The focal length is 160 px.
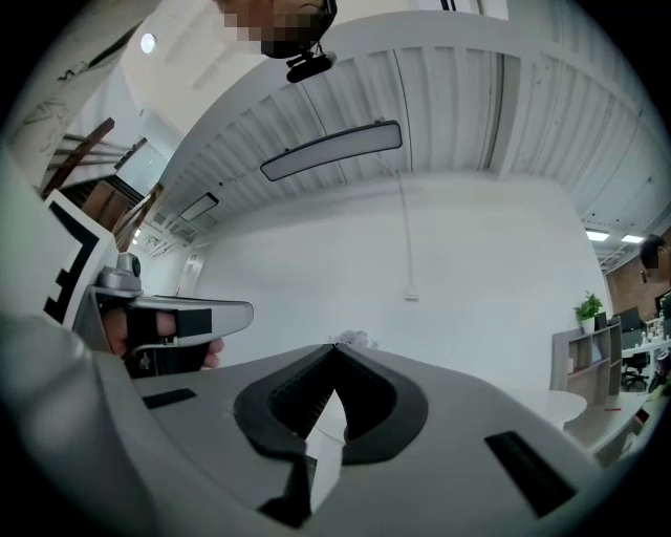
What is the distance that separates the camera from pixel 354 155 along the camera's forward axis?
1.056m

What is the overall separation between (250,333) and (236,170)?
1.907 meters

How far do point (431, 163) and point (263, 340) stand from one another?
7.572 ft

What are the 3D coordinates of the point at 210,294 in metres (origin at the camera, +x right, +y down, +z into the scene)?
(-1.702, 0.399, 1.806)

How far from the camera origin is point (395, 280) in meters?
1.047

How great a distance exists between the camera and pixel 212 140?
1.208 metres

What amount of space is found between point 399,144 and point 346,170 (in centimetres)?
77.8

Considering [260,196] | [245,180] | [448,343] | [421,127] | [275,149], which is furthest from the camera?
[260,196]

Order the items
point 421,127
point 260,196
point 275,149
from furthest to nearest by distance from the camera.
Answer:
point 260,196
point 275,149
point 421,127

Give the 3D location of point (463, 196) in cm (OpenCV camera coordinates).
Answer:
(114.1, -60.6, 111.0)

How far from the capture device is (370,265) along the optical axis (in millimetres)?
1165

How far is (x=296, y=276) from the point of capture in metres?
1.379

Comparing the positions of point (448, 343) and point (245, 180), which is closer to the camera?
point (448, 343)

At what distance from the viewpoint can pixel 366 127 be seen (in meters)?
0.860

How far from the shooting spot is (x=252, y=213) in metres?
2.265

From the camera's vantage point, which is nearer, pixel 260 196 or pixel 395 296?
pixel 395 296

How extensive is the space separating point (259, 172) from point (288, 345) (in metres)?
1.921

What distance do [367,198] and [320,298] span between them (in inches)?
41.50

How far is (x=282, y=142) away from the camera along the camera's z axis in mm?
1311

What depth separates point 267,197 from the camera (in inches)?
81.44

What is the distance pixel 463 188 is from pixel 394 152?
738mm

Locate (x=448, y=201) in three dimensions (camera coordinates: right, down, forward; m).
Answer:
(0.977, -0.546, 1.147)

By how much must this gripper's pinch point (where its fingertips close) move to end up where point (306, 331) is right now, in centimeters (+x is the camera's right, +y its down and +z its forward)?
(-20.6, 44.6, 100.7)

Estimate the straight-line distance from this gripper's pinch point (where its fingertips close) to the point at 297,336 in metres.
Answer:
1.165

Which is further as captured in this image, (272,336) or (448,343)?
(272,336)

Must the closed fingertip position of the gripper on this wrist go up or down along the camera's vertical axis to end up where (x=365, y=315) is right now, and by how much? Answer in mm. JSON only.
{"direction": "down", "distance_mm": 284}

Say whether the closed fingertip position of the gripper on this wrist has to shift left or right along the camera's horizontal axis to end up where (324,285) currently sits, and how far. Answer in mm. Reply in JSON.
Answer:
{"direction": "left", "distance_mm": 79}
